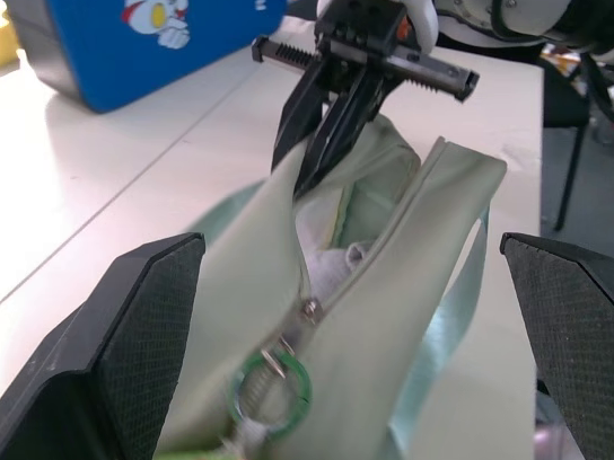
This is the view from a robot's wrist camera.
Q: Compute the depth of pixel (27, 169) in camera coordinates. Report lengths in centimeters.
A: The depth is 44.4cm.
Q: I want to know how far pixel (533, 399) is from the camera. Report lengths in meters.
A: Pixel (533, 399) sits about 0.280m away.
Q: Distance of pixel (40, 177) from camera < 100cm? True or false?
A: True.
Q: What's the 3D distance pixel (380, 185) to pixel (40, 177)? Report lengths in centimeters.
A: I get 36.4cm.
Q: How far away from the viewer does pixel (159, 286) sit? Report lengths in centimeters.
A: Its depth is about 7.7cm.
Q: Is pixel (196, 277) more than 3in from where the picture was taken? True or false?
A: True.
